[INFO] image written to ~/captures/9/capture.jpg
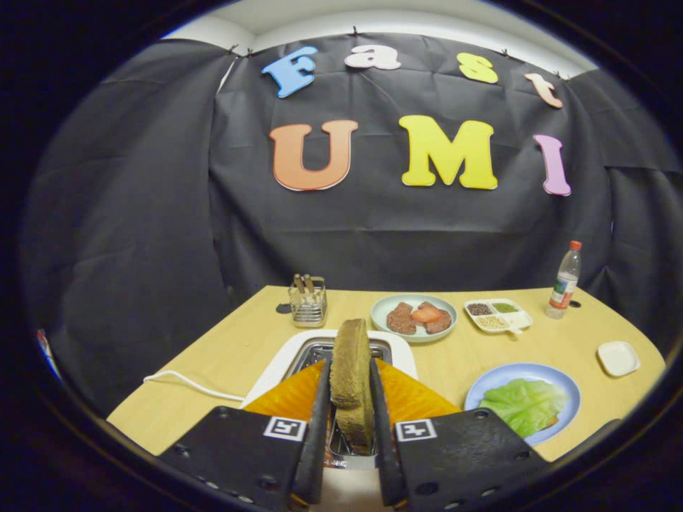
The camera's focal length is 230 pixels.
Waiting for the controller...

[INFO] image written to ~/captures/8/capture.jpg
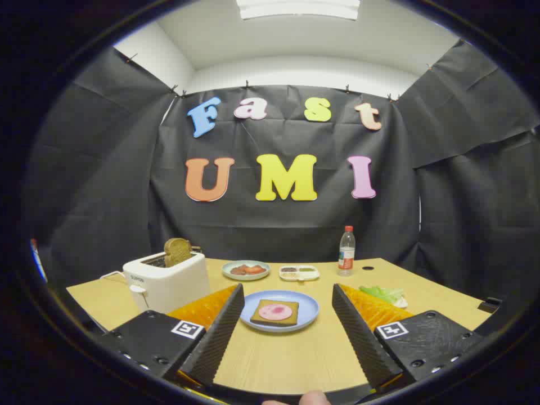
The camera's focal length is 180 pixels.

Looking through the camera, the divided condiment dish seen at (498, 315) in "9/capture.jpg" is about 44.9 cm away.
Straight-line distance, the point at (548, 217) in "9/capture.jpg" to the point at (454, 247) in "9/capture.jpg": 48.0 cm.
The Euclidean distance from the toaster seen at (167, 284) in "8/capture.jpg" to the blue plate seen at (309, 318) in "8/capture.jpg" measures 31.1 cm.
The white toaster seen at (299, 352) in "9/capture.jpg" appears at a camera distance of 19.1 cm.
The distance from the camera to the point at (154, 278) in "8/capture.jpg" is 23.2 cm.
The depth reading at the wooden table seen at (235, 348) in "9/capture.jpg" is 39.1 cm.
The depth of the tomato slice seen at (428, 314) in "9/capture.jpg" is 47.9 cm.
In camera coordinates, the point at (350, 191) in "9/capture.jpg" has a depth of 74.2 cm.
